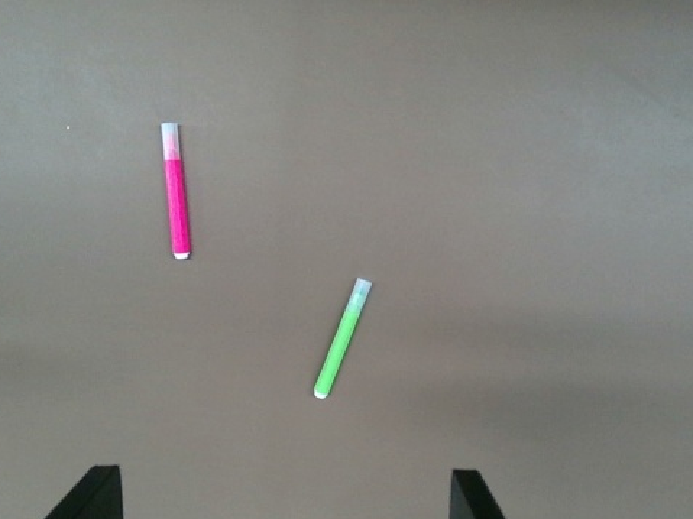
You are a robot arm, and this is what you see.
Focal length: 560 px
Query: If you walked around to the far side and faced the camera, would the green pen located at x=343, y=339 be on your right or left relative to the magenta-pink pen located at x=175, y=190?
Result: left
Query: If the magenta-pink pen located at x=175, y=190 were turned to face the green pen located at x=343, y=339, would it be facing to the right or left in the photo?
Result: right
